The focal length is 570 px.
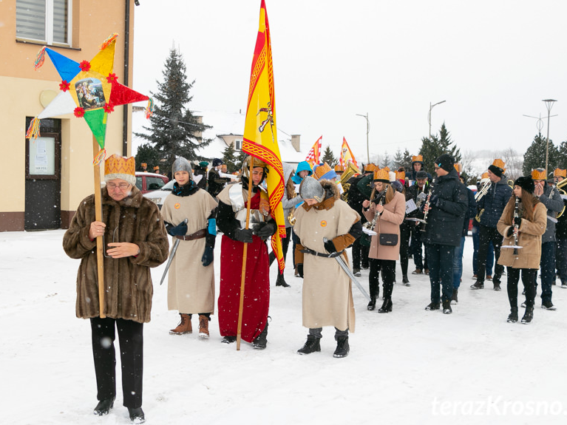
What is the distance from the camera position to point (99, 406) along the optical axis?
13.9ft

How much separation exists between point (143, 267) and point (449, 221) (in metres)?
5.07

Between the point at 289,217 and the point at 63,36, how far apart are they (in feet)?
31.7

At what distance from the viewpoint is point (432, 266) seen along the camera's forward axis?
823 cm

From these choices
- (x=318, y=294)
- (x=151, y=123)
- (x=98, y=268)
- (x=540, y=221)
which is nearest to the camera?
(x=98, y=268)

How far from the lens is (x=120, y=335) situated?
4.25 meters

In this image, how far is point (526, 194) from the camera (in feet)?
25.0

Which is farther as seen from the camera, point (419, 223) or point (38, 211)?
point (38, 211)

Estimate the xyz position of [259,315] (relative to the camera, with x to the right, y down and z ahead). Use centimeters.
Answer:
(-26, 113, 626)

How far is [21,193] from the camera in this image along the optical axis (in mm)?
14636

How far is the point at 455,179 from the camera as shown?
26.8 ft

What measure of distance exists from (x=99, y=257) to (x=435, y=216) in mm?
5367

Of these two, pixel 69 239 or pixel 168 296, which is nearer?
pixel 69 239

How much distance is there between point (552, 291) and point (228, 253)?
6426 mm

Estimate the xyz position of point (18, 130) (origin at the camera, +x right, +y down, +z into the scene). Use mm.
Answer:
(-6790, -2099, 14550)

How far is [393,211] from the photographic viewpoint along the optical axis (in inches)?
332

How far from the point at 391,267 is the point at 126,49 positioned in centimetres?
1163

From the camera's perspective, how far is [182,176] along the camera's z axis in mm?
6450

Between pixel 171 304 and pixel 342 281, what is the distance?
2.04 m

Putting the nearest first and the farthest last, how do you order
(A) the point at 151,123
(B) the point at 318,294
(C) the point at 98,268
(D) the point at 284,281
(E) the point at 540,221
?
(C) the point at 98,268 → (B) the point at 318,294 → (E) the point at 540,221 → (D) the point at 284,281 → (A) the point at 151,123

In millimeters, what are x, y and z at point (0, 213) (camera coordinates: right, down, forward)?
(-7139, 37, 14337)

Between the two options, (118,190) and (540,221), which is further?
(540,221)

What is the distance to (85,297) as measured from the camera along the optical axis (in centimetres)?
412
